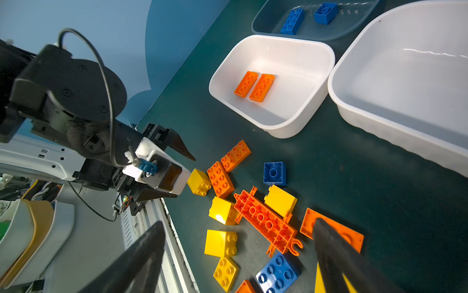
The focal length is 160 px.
Input: Which of the orange brick located at (x=353, y=237) or the small yellow square plastic brick located at (x=199, y=182) has the larger y coordinate if y increases downward in the image?
Output: the orange brick
Input: Does a tool sliding straight from the small blue brick located at (x=273, y=169) to the orange brick located at (x=353, y=237) move toward the image's left edge?
Output: no
Input: If this photo were flipped top-to-bottom, on which side of centre would the orange brick located at (x=353, y=237) be: left or right?
Output: right
Input: Printing this photo line by line beginning at the top, would the orange brick located at (x=353, y=237) start printing earlier than the small blue brick located at (x=273, y=169)?
Output: no
Input: If the image were flipped only top to bottom, which side of the small yellow square plastic brick located at (x=199, y=182) would the small blue brick located at (x=273, y=169) be on, left or right?
Output: right
